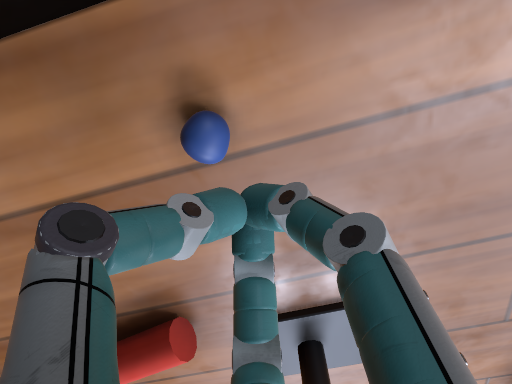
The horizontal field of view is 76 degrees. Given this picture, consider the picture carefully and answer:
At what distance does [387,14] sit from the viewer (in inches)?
5.86

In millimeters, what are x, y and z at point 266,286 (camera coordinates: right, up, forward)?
(4, -32, 110)

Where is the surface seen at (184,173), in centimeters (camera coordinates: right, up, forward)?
(-4.3, 1.1, 19.7)

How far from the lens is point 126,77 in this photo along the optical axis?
16.2cm

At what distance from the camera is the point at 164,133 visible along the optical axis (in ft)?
0.593

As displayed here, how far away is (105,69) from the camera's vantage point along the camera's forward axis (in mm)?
160

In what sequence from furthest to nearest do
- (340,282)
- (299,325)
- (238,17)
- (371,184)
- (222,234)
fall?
(299,325), (371,184), (238,17), (222,234), (340,282)

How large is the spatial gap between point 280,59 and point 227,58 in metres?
0.026

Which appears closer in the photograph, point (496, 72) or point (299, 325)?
point (496, 72)

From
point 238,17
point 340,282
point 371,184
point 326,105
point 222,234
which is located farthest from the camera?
point 371,184

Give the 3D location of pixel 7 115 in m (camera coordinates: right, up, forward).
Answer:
(-0.130, 0.040, 0.172)

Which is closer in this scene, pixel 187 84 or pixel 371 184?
pixel 187 84

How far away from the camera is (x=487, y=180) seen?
0.677 ft

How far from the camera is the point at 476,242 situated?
0.239m

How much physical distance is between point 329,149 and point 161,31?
10.6 centimetres

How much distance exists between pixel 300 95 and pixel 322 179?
56 mm

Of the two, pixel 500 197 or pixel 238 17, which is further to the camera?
pixel 500 197

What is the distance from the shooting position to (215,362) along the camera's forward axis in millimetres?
333

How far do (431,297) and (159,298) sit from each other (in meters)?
0.228

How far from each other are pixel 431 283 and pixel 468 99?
0.157m

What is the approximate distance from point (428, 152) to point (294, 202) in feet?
0.446

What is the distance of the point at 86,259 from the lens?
62 mm

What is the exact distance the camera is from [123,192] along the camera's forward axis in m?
0.204
